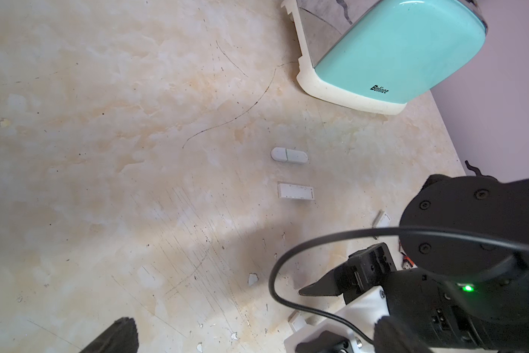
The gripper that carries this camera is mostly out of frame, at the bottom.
the white rounded usb drive @ (288,155) side relative to gripper (left/right): Right.
sideways alignment to the white rectangular usb drive @ (295,191): 0.058 m right.
the white rounded usb drive @ (288,155) distance from viewpoint: 0.351 m.
